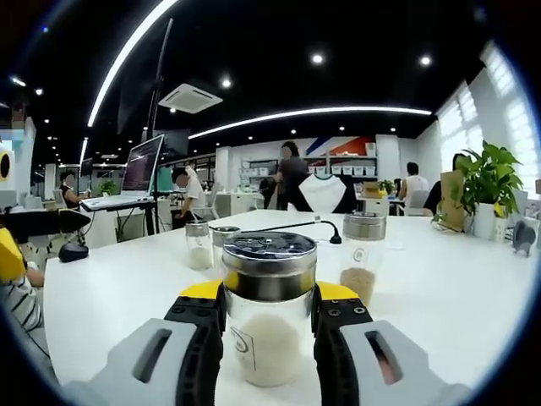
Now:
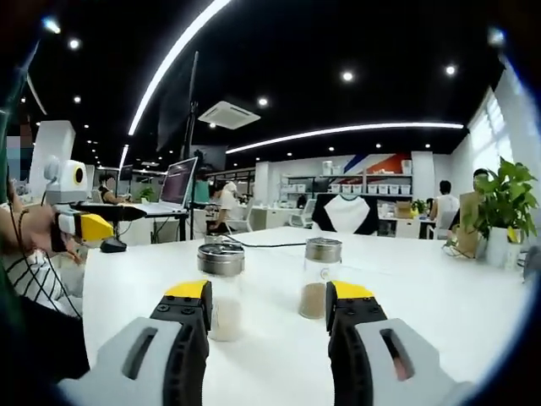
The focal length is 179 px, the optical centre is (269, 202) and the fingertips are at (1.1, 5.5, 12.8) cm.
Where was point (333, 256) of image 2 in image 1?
[380, 233]
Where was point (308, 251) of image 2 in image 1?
[346, 229]
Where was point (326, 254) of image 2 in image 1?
[373, 229]
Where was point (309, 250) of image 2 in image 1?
[347, 228]
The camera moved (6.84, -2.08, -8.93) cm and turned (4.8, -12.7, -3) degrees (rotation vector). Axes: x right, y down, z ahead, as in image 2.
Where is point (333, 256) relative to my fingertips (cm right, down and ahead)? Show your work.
In image 1: (380, 233)
Lens distortion: too large to triangulate
Depth by eye ~ 22.3 cm
Right of the camera ~ 8.7 cm
Down from the camera ~ 7.4 cm
From the fingertips = (right, down, depth) - fingertips = (8.7, 7.4, 22.3) - (1.1, 5.5, 12.8) = (7.6, 1.9, 9.5) cm
Between the fingers? no
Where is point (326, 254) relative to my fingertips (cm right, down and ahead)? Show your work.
In image 1: (373, 229)
Lens distortion: too large to triangulate
Depth by eye ~ 22.5 cm
Right of the camera ~ 7.8 cm
Down from the camera ~ 7.0 cm
From the fingertips = (right, down, depth) - fingertips = (7.8, 7.0, 22.5) - (1.1, 5.5, 12.8) = (6.7, 1.5, 9.7) cm
Between the fingers? no
